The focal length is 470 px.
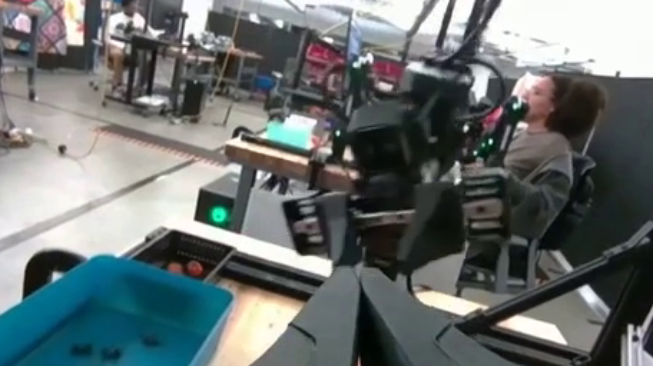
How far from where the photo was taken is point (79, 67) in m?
5.502

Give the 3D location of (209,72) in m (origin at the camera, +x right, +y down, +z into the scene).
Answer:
(-1.360, -1.285, 5.449)

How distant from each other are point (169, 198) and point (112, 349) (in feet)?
9.931

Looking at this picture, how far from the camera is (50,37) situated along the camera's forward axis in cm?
511.3

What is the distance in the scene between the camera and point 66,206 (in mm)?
2839

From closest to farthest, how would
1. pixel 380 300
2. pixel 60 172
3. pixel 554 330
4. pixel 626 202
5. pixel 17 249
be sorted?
pixel 380 300 → pixel 554 330 → pixel 17 249 → pixel 626 202 → pixel 60 172

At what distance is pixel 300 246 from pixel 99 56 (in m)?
5.905

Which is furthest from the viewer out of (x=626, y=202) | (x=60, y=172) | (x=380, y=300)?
(x=60, y=172)

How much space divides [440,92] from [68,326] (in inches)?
18.84

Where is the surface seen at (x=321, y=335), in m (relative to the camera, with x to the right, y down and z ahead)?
(-0.001, 0.023, 0.069)

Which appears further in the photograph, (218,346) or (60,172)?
(60,172)

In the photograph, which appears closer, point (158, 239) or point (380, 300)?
point (380, 300)

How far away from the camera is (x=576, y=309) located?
313.7 cm

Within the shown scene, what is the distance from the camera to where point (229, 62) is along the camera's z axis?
5.406 metres

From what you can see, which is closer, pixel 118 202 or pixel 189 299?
pixel 189 299

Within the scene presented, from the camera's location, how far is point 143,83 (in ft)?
18.354

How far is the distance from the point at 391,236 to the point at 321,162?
139.5 cm

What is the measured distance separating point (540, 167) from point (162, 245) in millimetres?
1673

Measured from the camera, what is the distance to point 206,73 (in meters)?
5.469

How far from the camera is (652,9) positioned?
4011 millimetres

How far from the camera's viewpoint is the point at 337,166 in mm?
1783

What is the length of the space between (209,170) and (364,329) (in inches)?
171.41

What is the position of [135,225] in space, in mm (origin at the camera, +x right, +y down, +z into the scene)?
(-1180, 261, 2825)
